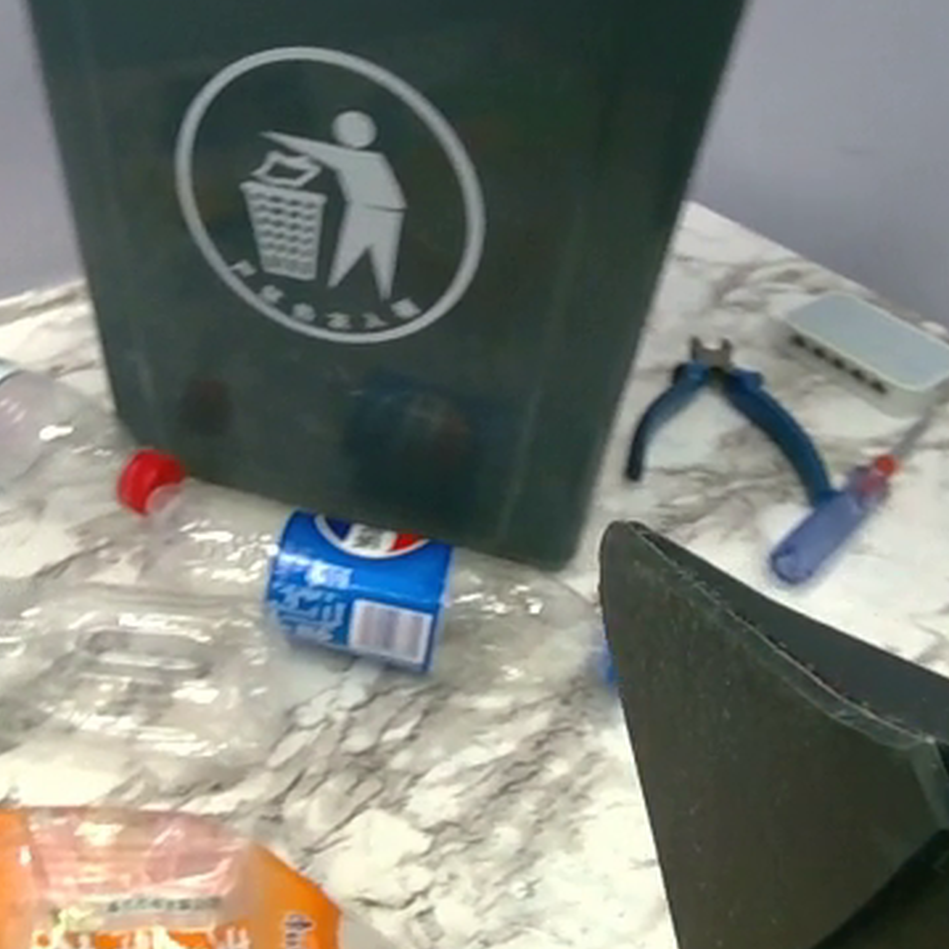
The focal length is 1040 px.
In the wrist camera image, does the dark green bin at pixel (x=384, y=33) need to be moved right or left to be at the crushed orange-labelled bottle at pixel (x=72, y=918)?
left
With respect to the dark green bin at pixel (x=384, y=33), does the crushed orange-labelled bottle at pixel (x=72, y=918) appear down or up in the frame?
down
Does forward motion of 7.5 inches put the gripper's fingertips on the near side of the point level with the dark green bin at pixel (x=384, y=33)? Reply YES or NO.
YES
